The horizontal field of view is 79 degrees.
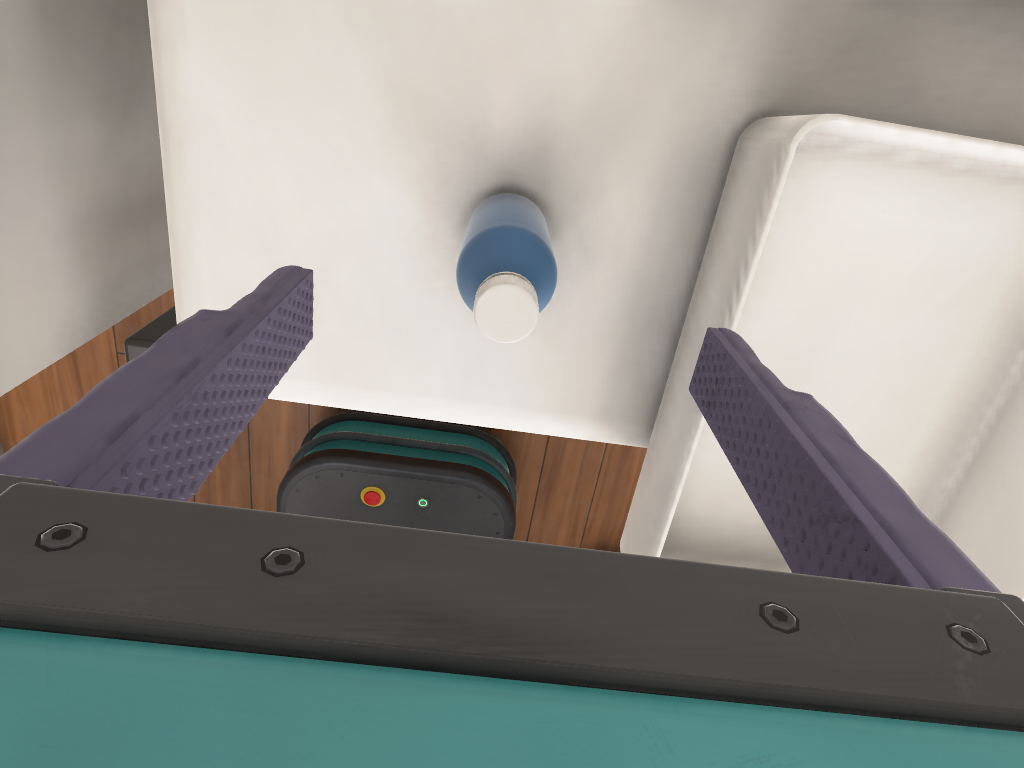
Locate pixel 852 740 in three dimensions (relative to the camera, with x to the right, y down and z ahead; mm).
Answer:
(33, 34, 60)

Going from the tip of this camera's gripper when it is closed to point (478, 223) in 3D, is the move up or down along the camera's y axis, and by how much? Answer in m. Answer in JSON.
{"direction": "up", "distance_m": 0.055}

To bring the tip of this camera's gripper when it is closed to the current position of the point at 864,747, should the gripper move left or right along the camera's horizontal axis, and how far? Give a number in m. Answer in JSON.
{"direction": "right", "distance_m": 0.035}

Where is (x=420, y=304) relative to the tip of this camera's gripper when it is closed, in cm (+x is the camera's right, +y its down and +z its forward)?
(-5.2, -2.9, 15.3)

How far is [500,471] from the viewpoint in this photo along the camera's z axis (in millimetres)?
1295

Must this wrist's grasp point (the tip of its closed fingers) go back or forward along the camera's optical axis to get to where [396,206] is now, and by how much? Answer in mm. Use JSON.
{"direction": "forward", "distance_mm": 129}

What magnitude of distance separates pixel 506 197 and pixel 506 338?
0.117m

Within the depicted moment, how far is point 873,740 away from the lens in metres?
0.060

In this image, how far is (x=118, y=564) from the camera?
2.62 inches

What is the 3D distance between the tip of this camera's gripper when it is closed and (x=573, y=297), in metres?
0.159

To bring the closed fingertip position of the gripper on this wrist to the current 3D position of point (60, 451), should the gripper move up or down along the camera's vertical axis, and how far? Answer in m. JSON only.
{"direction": "down", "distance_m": 0.028}

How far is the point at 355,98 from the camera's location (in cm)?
31.3

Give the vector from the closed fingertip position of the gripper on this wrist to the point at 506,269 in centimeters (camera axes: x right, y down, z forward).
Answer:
(-0.1, -2.7, 3.4)

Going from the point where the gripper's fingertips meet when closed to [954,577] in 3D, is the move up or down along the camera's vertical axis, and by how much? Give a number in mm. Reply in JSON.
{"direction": "down", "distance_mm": 50}

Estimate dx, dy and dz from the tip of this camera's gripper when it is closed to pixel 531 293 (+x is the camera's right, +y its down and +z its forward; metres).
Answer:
(0.008, -0.015, 0.016)

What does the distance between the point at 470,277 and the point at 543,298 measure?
3.2cm

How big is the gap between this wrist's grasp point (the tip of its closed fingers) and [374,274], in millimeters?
171

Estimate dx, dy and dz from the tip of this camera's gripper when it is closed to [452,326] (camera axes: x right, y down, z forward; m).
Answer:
(-0.034, -0.017, 0.160)

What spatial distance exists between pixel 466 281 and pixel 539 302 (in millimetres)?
31

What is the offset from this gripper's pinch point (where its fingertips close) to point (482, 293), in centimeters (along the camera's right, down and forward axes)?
(-1.0, -1.5, 1.6)
